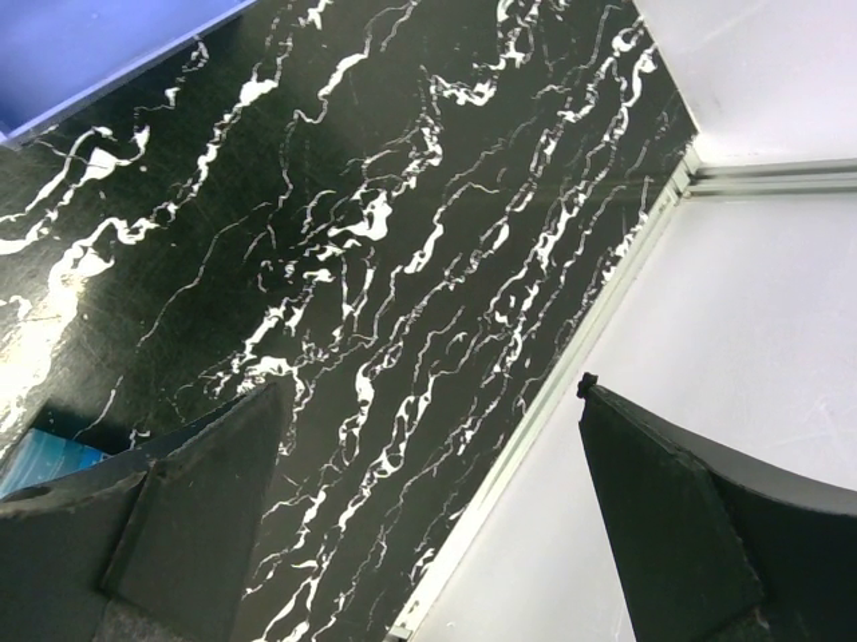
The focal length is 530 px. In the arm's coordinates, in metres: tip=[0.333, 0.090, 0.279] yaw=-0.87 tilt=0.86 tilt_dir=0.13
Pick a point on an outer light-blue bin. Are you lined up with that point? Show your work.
Outer light-blue bin: pixel (67, 50)
Where the gripper would land, going straight down: (234, 298)
Offset right in the picture ≈ -0.084 m
Offset up in the picture ≈ 0.152 m
Picture right, in the arm's axes = (cos(yaw), sin(yaw)) = (cos(-0.87), sin(-0.87)) = (0.645, -0.764)
Picture up, in the arm's axes = (-sin(yaw), cos(yaw)) = (0.764, 0.645)
Move = offset right · picture right + offset up · picture up = -0.084 · (0.645, -0.764) + 0.152 · (0.764, 0.645) = (0.062, 0.162) m
Goal = tip + move = (0.333, 0.090) + (0.062, 0.162) = (0.395, 0.252) m
Length of the move = √(0.062² + 0.162²) = 0.173 m
Lined up (within 0.02 m)? 0.173 ≥ 0.02, so no
